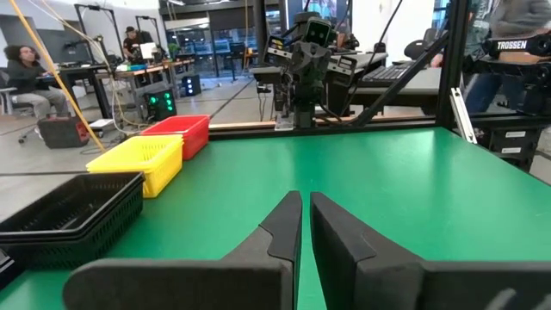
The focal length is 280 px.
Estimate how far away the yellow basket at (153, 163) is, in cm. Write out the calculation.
Actual size: about 16.6 cm
Edges: (87, 169), (182, 165)
Size in the image = sqrt((182 - 87)^2 + (169 - 165)^2) = 95 px
Depth = focal length * actual size / size in the image = 280 * 16.6 / 95 = 48.9 cm
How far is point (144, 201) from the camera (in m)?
0.47
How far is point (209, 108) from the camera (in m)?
4.55
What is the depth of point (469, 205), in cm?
38.9
